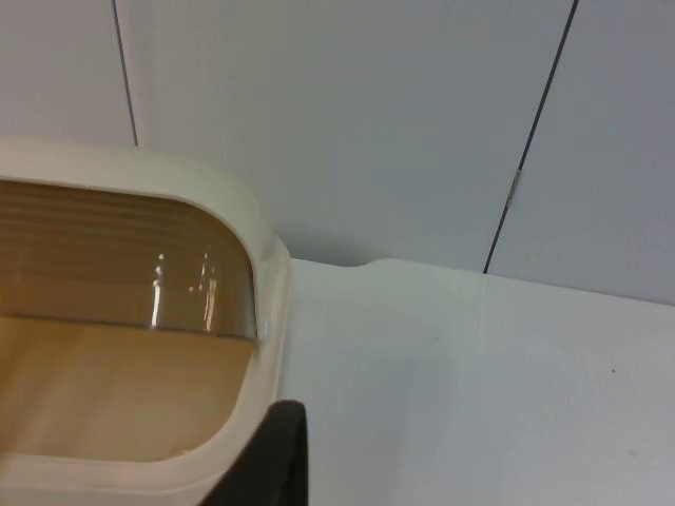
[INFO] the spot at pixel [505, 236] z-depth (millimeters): 696
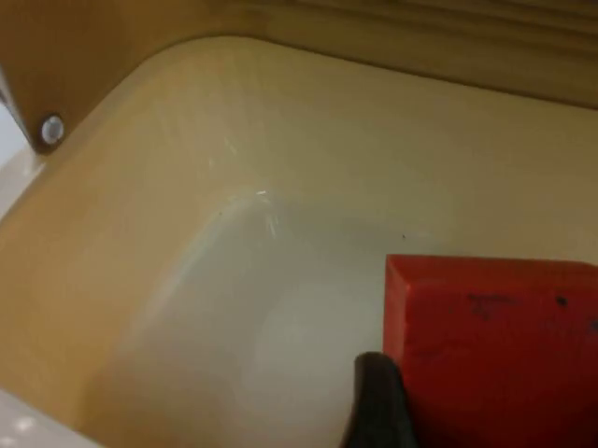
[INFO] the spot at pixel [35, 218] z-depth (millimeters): 276
